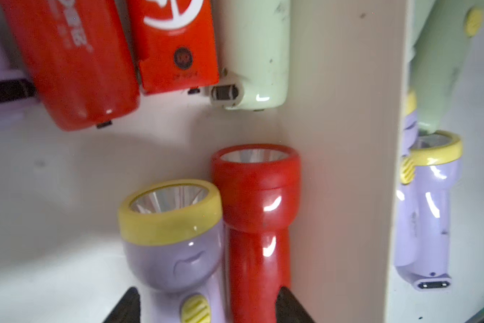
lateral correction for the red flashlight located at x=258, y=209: right
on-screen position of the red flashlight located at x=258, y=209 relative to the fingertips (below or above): above
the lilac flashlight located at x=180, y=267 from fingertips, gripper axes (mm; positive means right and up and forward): [-10, 10, 5]
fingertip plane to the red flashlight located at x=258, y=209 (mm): 27
